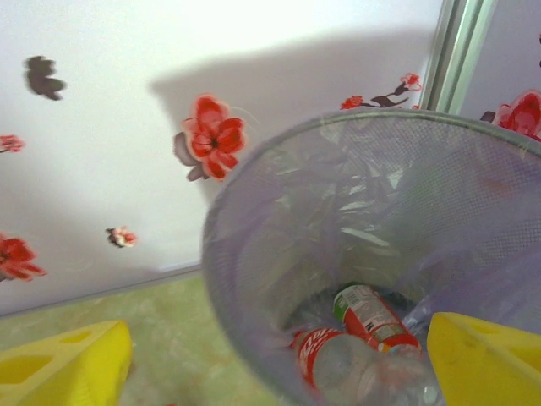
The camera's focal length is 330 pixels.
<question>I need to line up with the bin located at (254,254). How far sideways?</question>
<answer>That's 1.8cm to the left.</answer>
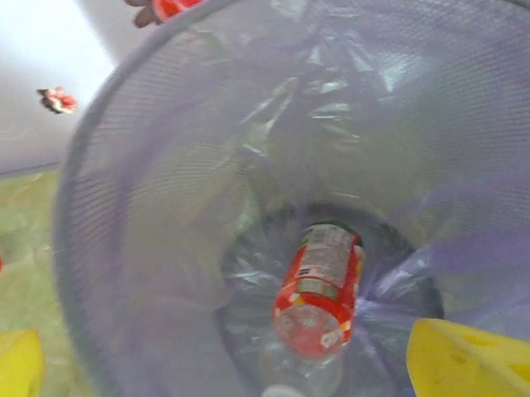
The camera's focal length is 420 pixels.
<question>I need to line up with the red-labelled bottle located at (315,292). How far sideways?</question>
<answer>That's 7.2cm to the right.</answer>
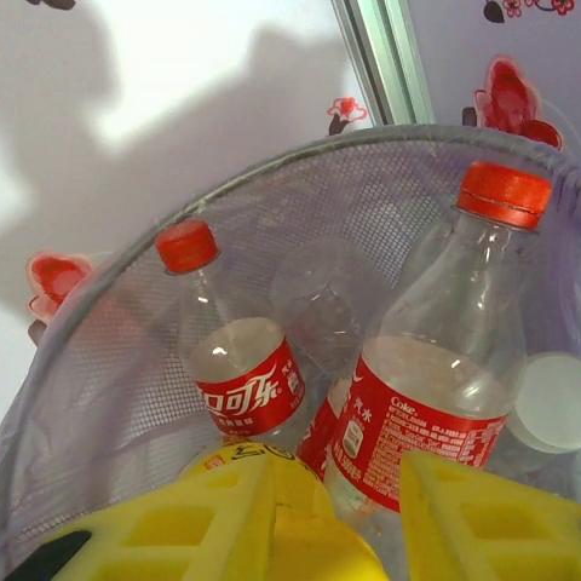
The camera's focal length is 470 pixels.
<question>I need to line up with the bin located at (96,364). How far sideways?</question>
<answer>That's 11.2cm to the left.</answer>
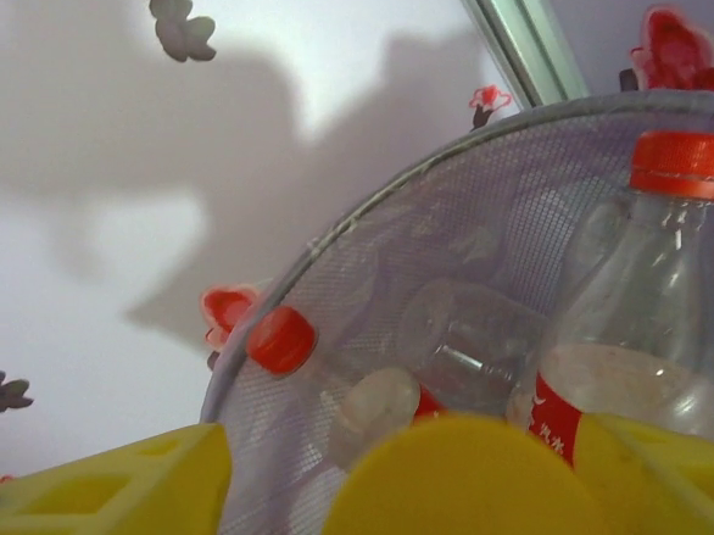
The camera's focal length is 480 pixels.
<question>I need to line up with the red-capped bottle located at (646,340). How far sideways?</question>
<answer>That's 7.5cm to the right.</answer>
